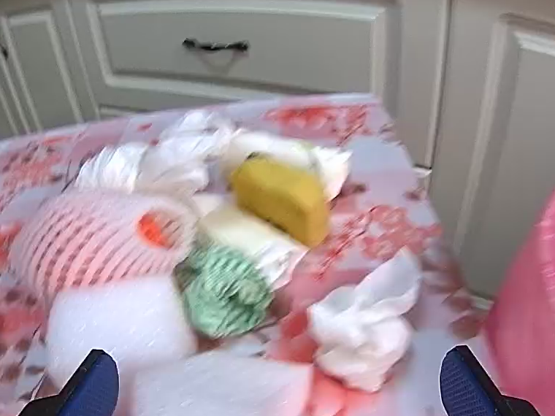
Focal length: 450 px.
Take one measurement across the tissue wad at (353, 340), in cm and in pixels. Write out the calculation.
Actual size ≈ 6.1 cm
Edge pixels: (315, 364), (413, 305)
Apparent size = √((413 − 315)² + (364 − 305)²) = 114 px
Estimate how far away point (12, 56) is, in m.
0.986
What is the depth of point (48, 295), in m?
0.224
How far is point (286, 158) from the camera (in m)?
0.323
